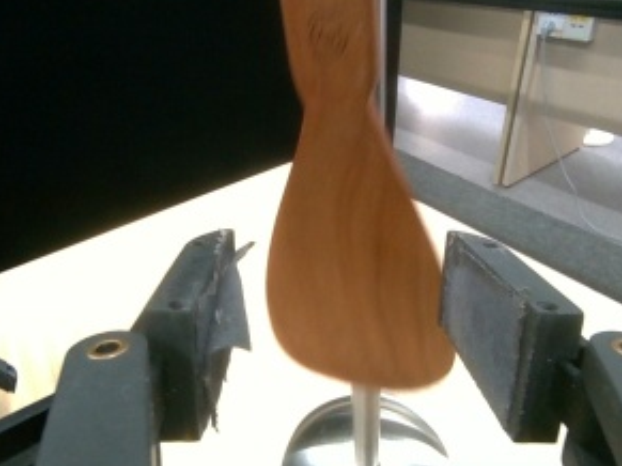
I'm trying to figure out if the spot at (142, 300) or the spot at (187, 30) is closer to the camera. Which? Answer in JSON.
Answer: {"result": "spot at (142, 300)"}
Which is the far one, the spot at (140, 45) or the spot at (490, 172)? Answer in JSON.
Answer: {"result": "spot at (490, 172)"}
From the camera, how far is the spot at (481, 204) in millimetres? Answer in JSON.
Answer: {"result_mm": 1790}
